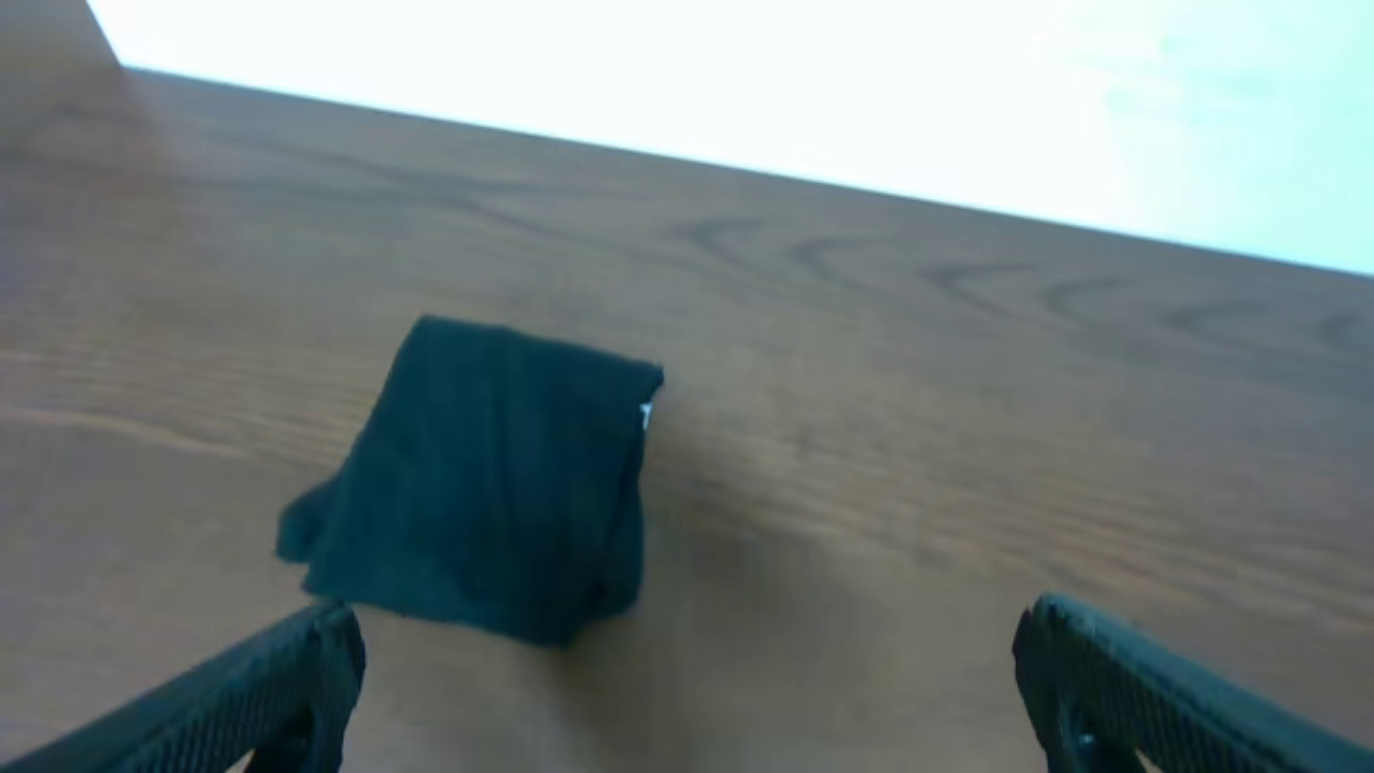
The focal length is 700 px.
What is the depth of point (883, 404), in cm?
46.1
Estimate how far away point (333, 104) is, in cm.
59.5
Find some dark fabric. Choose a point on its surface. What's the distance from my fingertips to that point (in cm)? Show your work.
Where the fingertips would meet: pixel (684, 635), depth ≈ 9.5 cm
Dark fabric: pixel (469, 524), depth ≈ 35.1 cm
Ahead = object depth - fingertip depth = 35.1 - 9.5 = 25.6 cm
Right of the fingertips ≈ -11.1 cm
Down from the fingertips ≈ 3.5 cm
Straight-line distance = √(ahead² + right² + down²) = √(25.6² + (-11.1)² + 3.5²) = 28.1 cm
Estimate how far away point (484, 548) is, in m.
0.346
